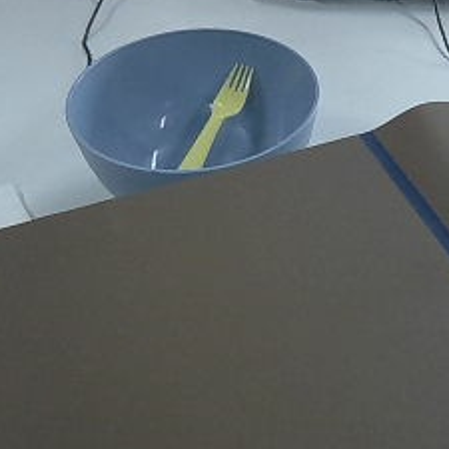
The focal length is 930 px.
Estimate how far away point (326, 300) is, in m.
0.55
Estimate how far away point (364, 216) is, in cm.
59.9
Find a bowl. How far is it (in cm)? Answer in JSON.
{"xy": [138, 104], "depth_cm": 76.3}
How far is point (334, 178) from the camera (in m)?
0.63
